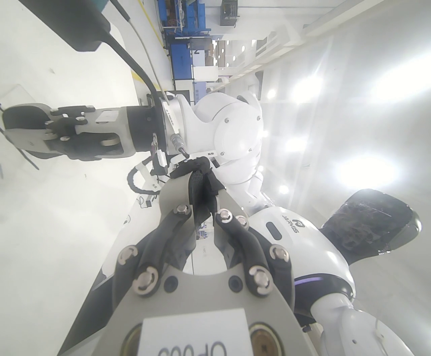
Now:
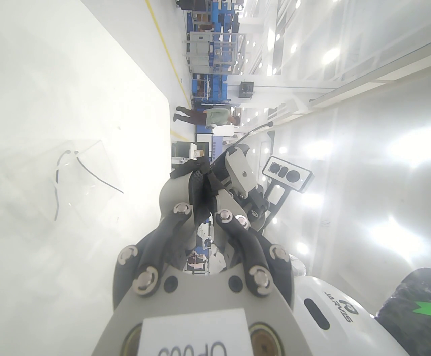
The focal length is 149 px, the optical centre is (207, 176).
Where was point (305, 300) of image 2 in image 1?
[267, 223]
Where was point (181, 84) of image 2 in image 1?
[145, 8]
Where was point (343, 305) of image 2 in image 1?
[294, 222]
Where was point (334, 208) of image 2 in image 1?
[314, 151]
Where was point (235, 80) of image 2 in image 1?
[214, 1]
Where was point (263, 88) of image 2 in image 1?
[249, 9]
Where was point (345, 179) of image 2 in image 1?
[328, 121]
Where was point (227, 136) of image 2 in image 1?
[211, 81]
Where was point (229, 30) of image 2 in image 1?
out of view
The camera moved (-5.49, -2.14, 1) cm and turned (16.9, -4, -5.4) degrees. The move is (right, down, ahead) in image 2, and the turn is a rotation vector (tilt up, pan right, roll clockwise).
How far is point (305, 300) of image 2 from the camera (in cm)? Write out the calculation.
Match in image 1: (267, 223)
Lens distortion: small
With the camera's turn undone = (267, 223) rotated by (-16.9, 4, 5.4) degrees = (283, 288)
Shift in x = 283 − 305 = -22 px
Pixels from centre = 283 − 207 = 76 px
Depth = (focal length × move right − pixels from centre × move ahead) / shift = (149 × (-5.49) − 76 × 1) / (-22) = (-818.01 − 76) / (-22) = -894.01 / (-22) = 40.6 cm
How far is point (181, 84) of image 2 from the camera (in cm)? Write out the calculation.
Match in image 1: (145, 8)
Lens distortion: small
With the camera's turn undone = (145, 8) rotated by (-16.9, 4, 5.4) degrees = (179, 83)
Shift in x = 179 − 181 = -2 px, too small to triangulate
Depth by eye ≈ 396.7 cm
